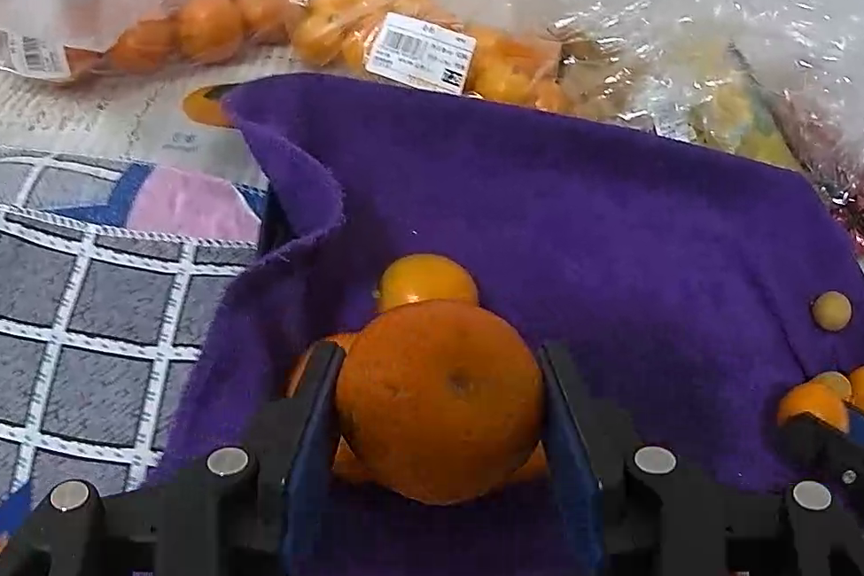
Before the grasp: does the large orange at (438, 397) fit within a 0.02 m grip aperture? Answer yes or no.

No

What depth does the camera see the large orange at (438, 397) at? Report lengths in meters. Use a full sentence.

The distance from the camera to the large orange at (438, 397) is 0.095 m.

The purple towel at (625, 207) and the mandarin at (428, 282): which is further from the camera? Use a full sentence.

As for the purple towel at (625, 207) and the mandarin at (428, 282), the farther away is the purple towel.

